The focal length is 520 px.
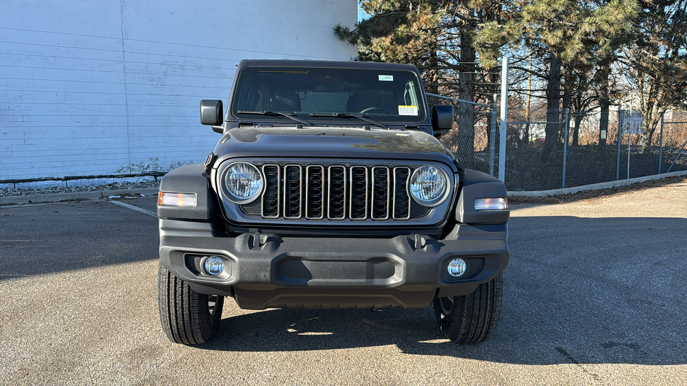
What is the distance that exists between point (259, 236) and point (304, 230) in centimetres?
32

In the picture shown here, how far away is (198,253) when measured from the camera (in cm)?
281

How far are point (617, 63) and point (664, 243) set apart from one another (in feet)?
34.5

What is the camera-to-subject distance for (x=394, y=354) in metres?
3.39

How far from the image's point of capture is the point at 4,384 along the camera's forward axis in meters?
2.92

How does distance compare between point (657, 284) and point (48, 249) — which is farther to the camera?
point (48, 249)

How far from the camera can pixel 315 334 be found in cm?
371

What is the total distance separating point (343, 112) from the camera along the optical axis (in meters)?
4.20

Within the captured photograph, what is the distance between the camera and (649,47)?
568 inches

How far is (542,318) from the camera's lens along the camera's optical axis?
405cm

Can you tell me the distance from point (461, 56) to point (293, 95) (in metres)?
11.9

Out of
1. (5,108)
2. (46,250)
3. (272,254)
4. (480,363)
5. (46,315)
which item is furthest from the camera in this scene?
(5,108)

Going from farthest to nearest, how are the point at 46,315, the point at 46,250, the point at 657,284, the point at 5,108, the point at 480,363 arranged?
1. the point at 5,108
2. the point at 46,250
3. the point at 657,284
4. the point at 46,315
5. the point at 480,363

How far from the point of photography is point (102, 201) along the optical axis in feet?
35.7

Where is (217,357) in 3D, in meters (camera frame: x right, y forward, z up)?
(-0.80, 3.31, -1.04)

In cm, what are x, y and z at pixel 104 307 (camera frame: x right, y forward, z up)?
(-193, 423, -93)

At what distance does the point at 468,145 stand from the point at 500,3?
12.0 feet

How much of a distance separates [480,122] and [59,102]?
1061cm

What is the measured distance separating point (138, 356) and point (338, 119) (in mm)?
2191

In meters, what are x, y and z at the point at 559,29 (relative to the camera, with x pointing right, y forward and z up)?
(4.81, 11.65, 3.65)

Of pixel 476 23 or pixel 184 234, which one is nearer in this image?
pixel 184 234

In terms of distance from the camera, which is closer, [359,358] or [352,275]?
[352,275]

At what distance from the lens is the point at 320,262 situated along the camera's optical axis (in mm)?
2801
